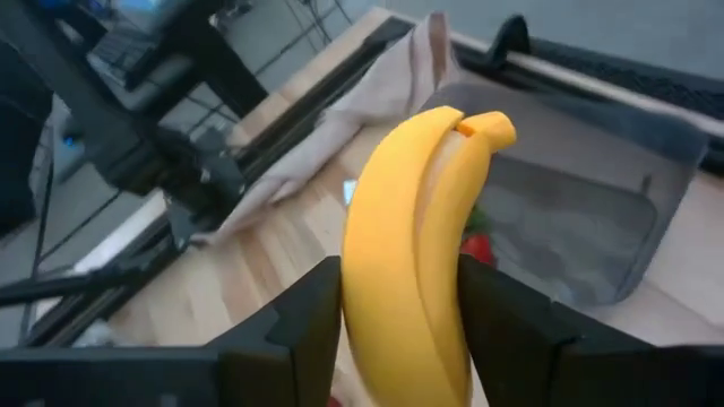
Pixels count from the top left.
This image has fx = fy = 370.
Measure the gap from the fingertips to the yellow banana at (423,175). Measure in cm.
2.9 cm

